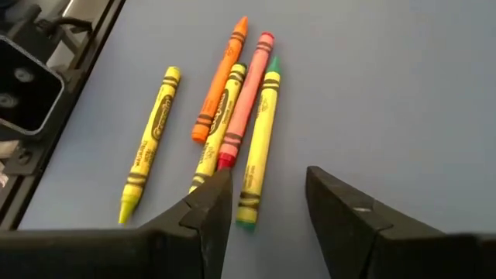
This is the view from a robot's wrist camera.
Quick question: the yellow crayon @ (x=153, y=130) or the yellow-green crayon @ (x=246, y=214), which is farther from the gripper's fingertips?
Answer:
yellow crayon
Is the red crayon @ (x=233, y=136) or the orange crayon @ (x=236, y=41) located farther from the gripper's fingertips?
Answer:
orange crayon
